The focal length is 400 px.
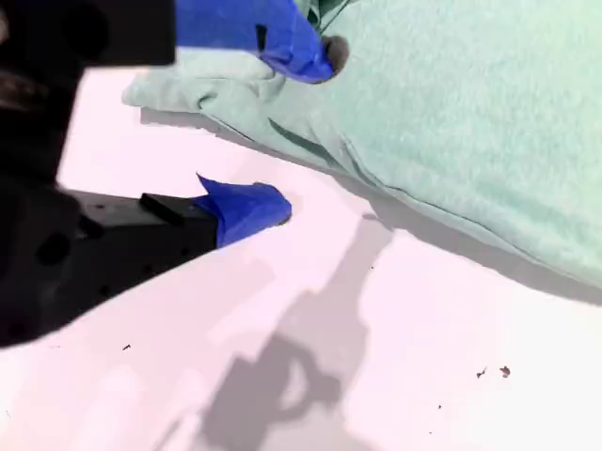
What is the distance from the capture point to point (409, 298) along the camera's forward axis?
0.15 m

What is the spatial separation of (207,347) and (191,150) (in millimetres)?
119

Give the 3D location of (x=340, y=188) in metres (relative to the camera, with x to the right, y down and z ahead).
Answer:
(0.008, -0.014, 0.178)

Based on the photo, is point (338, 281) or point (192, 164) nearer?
point (338, 281)

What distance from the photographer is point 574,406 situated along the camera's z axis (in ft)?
0.39

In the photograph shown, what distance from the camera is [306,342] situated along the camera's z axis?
16.1 centimetres

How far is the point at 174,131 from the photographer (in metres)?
0.24

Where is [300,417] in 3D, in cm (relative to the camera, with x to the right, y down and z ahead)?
(-0.8, 8.2, 15.3)

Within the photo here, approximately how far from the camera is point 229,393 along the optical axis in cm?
16.9

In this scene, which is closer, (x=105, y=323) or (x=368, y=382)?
(x=368, y=382)

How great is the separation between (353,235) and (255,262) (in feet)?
0.16

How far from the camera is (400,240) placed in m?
0.16

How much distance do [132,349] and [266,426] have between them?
0.272 feet

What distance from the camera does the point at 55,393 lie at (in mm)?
213

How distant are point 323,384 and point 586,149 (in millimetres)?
129

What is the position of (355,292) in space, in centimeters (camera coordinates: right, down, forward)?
(1.3, 3.3, 15.9)

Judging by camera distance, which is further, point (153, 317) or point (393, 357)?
point (153, 317)

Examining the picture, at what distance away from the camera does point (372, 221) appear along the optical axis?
0.17 m

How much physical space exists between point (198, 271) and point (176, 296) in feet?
0.06

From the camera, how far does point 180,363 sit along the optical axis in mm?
184

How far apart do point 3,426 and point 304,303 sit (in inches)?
7.56
